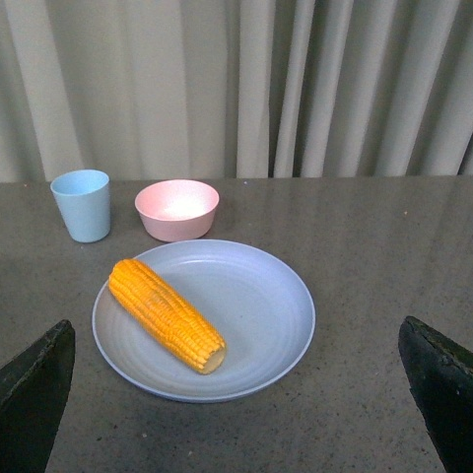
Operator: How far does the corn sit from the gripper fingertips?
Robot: 27.7 centimetres
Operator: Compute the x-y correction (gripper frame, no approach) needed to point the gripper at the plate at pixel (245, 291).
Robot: right 4.0 centimetres / down 20.9 centimetres
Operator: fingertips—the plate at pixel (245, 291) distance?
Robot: 36.0 centimetres
